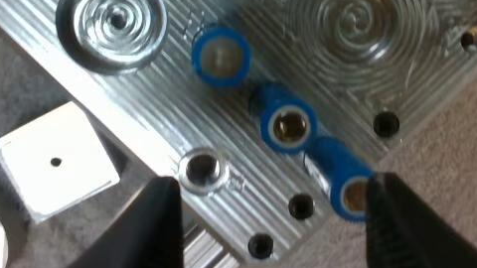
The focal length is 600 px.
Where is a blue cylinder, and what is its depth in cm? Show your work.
Position in the image: (287, 119)
Edge pixels: (263, 140), (297, 98)
Size in pixels = sqrt((297 - 263)^2 + (140 - 98)^2) = 54 px
Physical size ≈ 1.7 cm
Depth = focal length * physical size / size in pixels = 600 * 1.7 / 54 = 18.9 cm
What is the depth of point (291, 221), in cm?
23.5
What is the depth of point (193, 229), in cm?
27.6
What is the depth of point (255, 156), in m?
0.23
